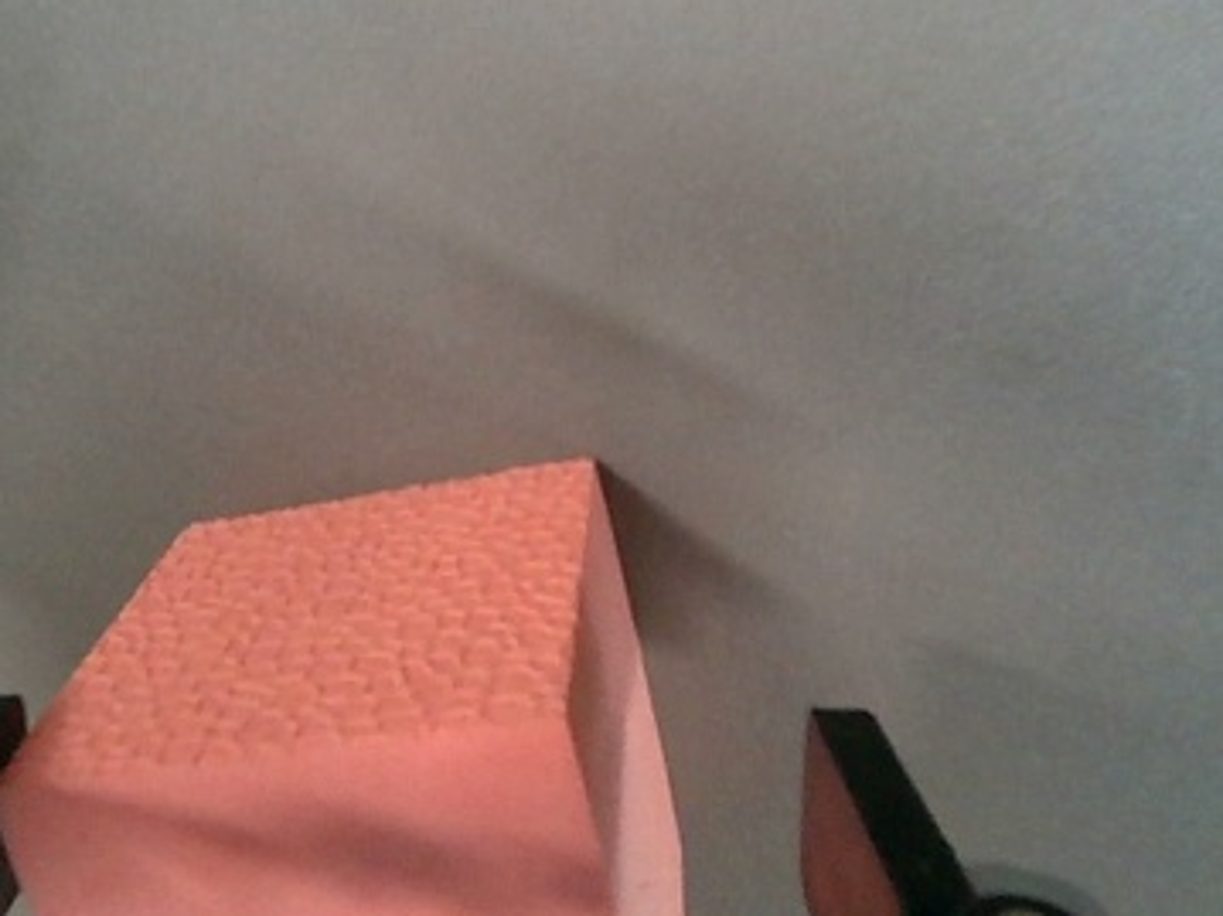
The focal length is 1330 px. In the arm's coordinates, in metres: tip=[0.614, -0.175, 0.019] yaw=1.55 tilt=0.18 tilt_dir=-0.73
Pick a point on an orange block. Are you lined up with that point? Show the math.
Orange block: pixel (373, 788)
Going straight down, the gripper lands at: (418, 772)
Error right in the image ≈ 0.002 m
Error up in the image ≈ 0.020 m
Image right, in the arm's axes = (cos(yaw), sin(yaw)) = (cos(1.55), sin(1.55)) = (0.021, 1.000)
Image up, in the arm's axes = (-sin(yaw), cos(yaw)) = (-1.000, 0.021)
Move = error right · image right + error up · image up = 0.002 · (0.021, 1.000) + 0.020 · (-1.000, 0.021) = (-0.020, 0.002) m
New position = tip + move = (0.614, -0.175) + (-0.020, 0.002) = (0.594, -0.173) m
Distance to move = √((-0.020)² + 0.002²) = 0.02010 m
Lined up (within 0.02 m)? 0.02010 ≥ 0.02, so no
